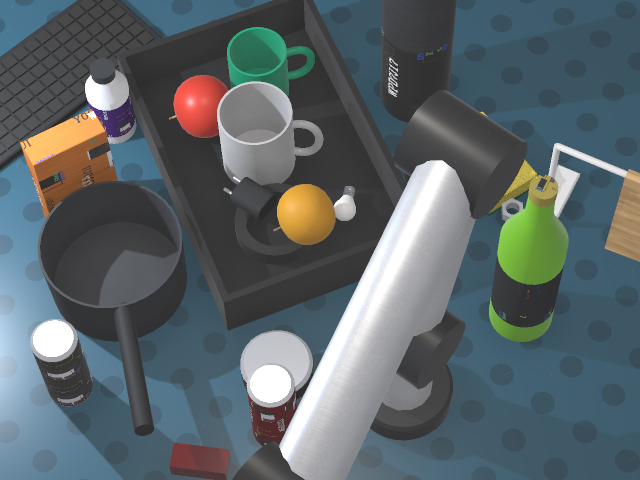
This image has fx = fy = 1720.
the mug at <256, 123> distance from viewpoint:
2.2 meters
the can at <61, 362> distance to camera:
1.9 meters
depth at the bulb at <346, 205>:
2.1 meters
the surface at <219, 444> depth value:
2.0 meters
lens-to-surface at <413, 61> distance:
2.1 meters
dist the surface at <410, 211> to the mug at <256, 123>:
0.6 meters
